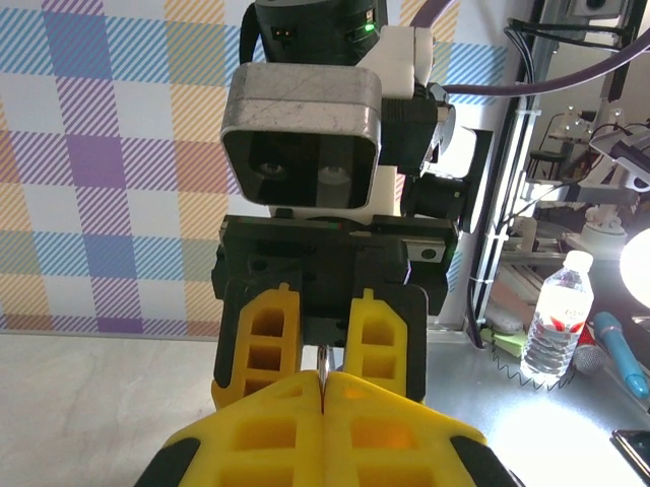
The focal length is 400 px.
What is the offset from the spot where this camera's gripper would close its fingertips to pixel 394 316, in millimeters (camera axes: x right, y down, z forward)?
(25, -11, 43)

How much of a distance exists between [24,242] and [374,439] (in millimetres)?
849

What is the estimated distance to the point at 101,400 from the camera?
1.880ft

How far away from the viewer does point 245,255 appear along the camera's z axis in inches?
6.16

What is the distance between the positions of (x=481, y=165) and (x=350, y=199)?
0.357m

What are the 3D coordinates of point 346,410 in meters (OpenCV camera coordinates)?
(0.005, 0.030, 0.072)

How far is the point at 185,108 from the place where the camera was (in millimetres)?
640

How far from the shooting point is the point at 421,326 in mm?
134

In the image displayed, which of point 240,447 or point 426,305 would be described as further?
point 426,305

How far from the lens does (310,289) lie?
0.164 metres

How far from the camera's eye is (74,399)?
57.2 centimetres

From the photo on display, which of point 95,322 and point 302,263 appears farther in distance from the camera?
point 95,322

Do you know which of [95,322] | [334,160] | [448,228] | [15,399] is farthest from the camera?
[95,322]

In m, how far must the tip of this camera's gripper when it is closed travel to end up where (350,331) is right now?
0.041

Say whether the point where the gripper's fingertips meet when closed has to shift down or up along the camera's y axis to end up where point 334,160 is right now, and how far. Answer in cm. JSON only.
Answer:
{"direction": "up", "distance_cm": 5.9}

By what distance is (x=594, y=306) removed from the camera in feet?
2.828

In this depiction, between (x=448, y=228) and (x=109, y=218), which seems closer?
(x=448, y=228)

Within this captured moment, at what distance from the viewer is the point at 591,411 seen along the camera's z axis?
2.020 ft

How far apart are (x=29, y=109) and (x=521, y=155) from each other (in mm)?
800

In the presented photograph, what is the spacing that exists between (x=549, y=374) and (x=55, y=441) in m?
0.734

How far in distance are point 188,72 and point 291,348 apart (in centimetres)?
60.6

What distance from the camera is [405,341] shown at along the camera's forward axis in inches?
5.17

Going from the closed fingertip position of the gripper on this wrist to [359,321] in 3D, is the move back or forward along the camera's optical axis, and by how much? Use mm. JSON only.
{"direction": "forward", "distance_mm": 41}

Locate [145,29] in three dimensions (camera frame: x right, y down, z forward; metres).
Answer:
(-0.260, -0.323, 0.592)

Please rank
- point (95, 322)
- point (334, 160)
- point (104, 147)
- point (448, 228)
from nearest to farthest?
point (334, 160)
point (448, 228)
point (104, 147)
point (95, 322)

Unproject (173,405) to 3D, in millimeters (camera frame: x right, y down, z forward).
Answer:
(-212, 233, 574)

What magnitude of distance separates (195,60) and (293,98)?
0.593 m
